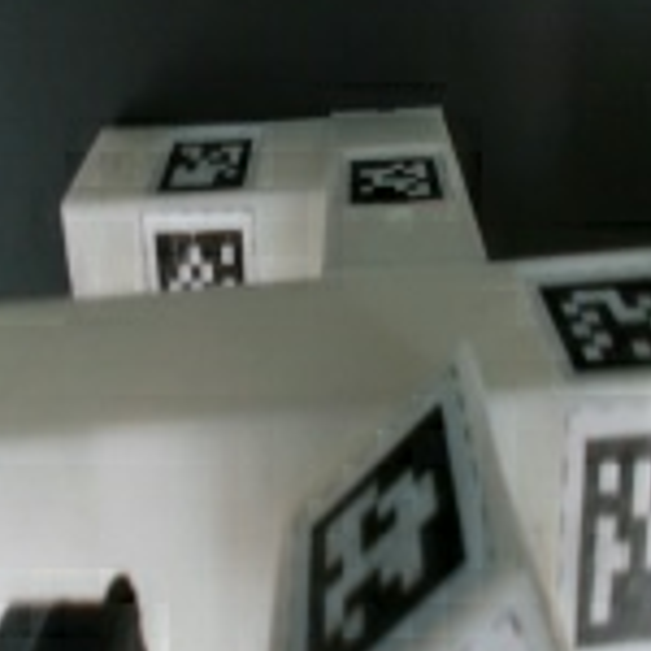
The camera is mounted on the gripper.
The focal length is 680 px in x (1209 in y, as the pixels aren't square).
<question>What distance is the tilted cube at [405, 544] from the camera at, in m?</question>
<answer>About 0.075 metres.</answer>
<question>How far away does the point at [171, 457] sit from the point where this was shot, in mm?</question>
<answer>About 94 millimetres.</answer>
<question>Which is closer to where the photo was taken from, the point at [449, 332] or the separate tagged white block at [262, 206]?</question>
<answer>The point at [449, 332].</answer>
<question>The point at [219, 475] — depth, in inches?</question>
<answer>About 3.7 inches.</answer>
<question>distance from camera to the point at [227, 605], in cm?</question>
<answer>About 9.9 centimetres.</answer>
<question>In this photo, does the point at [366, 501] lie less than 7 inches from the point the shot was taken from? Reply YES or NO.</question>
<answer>YES.</answer>
